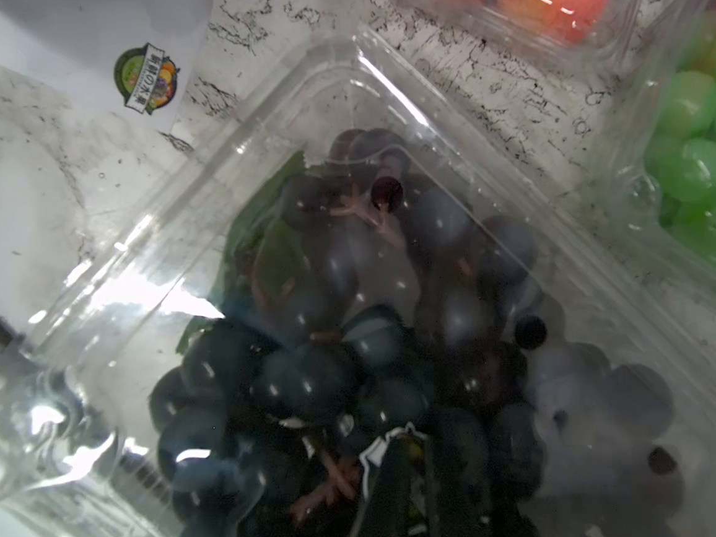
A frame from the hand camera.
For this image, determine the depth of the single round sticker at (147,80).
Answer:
Maybe 17.1 cm.
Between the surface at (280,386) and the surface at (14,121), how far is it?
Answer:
15.5 cm or so.
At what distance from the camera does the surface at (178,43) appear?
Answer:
Approximately 17.0 cm.
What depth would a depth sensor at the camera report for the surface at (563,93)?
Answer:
That's 16.5 cm.
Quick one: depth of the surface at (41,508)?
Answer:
The camera is 16.8 cm from the surface at (41,508).
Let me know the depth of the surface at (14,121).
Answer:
Its depth is about 17.4 cm.
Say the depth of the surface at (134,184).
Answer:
The camera is 17.2 cm from the surface at (134,184).
